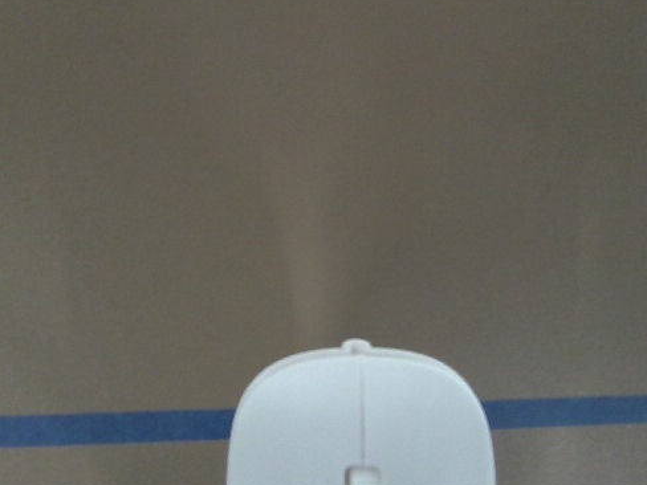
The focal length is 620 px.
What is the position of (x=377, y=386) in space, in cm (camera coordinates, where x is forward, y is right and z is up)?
(12.5, 1.1, -2.9)

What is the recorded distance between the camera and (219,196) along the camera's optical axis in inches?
6.82

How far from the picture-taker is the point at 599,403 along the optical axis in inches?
7.86

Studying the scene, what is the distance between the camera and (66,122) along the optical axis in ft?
0.54

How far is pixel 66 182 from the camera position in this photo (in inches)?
6.56

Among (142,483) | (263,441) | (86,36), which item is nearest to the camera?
(263,441)

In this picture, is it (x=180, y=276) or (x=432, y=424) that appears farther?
(x=180, y=276)

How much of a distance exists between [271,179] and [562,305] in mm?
98

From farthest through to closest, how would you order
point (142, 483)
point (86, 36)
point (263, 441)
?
point (142, 483), point (86, 36), point (263, 441)

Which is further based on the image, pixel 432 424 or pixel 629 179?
pixel 629 179

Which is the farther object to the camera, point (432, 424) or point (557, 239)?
point (557, 239)

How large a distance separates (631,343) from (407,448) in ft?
0.36

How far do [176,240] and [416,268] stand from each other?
0.07 meters

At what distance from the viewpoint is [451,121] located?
0.589 ft

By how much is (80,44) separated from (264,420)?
0.11 meters

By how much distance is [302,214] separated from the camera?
7.00 inches

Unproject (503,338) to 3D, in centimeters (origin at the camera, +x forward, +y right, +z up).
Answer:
(19.1, 5.6, -3.0)

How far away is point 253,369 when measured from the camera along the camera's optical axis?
0.18 meters

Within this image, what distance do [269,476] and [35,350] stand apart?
8.9cm

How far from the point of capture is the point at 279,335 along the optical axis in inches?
7.21

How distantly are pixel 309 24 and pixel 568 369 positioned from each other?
13.1 centimetres

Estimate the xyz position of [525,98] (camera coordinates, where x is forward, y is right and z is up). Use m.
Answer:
(0.182, 0.059, 0.042)

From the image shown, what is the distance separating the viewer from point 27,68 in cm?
16.1
